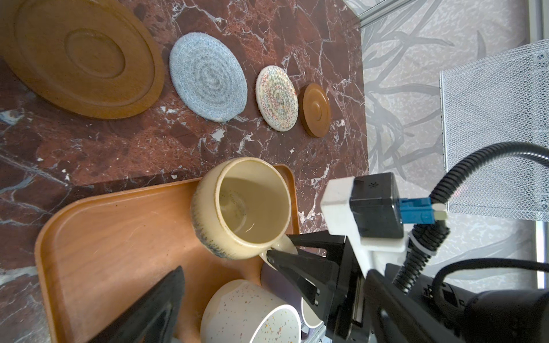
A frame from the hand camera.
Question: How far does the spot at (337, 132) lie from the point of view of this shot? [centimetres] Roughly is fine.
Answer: About 51 centimetres from the camera.

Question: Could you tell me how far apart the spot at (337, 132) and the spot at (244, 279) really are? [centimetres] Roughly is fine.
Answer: That's roughly 40 centimetres.

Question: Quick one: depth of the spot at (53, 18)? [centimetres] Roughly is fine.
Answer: Roughly 16 centimetres from the viewpoint.

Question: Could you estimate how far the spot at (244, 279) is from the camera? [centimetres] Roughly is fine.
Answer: Somewhere near 29 centimetres.

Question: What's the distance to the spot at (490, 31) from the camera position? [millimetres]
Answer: 498 millimetres from the camera.

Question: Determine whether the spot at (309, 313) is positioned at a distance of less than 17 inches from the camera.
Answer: Yep.

